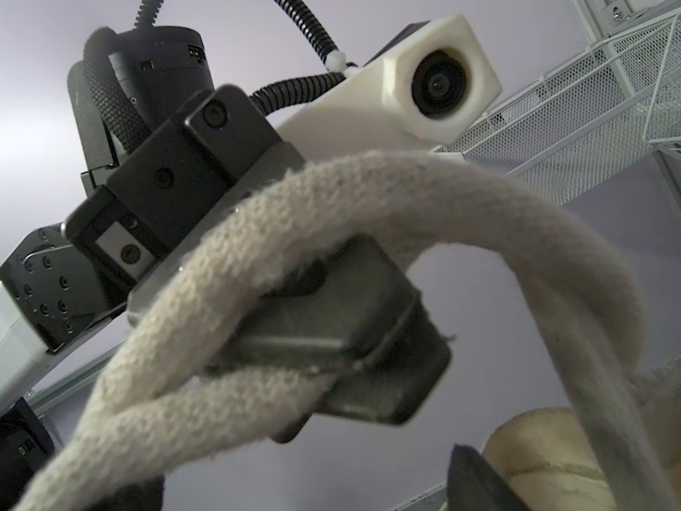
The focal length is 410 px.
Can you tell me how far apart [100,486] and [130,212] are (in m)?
0.08

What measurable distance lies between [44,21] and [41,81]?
0.08 metres

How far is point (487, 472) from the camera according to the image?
0.286 feet

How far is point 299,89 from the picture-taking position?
0.556ft

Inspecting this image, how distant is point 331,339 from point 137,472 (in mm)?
39

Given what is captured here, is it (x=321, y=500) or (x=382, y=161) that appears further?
(x=321, y=500)

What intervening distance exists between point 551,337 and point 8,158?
751mm

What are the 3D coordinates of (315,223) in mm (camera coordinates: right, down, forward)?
(-4, -5, 71)

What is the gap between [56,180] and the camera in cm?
58.5

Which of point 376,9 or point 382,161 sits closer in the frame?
point 382,161

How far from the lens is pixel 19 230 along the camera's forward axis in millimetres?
597

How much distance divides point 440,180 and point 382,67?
0.283 ft

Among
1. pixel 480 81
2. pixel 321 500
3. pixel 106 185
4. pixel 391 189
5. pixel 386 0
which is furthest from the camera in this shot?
pixel 321 500

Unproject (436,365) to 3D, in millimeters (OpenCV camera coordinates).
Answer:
(15, 16, 68)

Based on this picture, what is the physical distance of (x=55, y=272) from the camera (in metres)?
0.21

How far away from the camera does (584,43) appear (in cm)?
57.2

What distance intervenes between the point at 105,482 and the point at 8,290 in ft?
0.71

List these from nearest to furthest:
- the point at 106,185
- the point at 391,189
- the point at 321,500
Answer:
1. the point at 391,189
2. the point at 106,185
3. the point at 321,500

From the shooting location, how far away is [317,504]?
69.6 centimetres

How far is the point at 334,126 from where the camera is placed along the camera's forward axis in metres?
0.15

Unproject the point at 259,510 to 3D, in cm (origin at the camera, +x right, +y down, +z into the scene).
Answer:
(-13.8, 39.7, 69.8)

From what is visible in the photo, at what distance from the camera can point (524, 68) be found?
1.890 feet

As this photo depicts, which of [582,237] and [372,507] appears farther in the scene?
[372,507]
